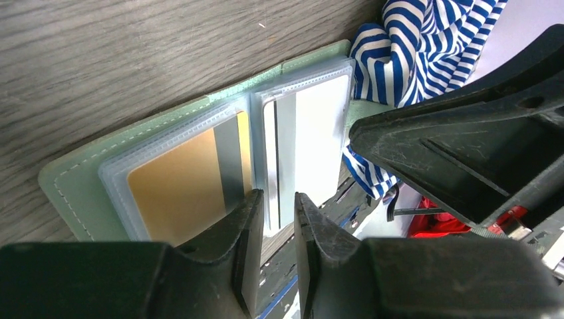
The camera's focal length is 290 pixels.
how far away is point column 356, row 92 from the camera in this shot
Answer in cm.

Around 17.5 centimeters.

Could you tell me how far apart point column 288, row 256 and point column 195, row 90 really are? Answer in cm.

Roughly 17.1 centimeters.

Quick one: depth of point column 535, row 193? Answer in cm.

Close to 13.6 centimeters.

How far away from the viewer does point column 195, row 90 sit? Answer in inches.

Roughly 4.2 inches.

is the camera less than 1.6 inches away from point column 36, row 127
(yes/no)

no

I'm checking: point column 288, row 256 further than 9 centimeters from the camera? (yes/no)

yes

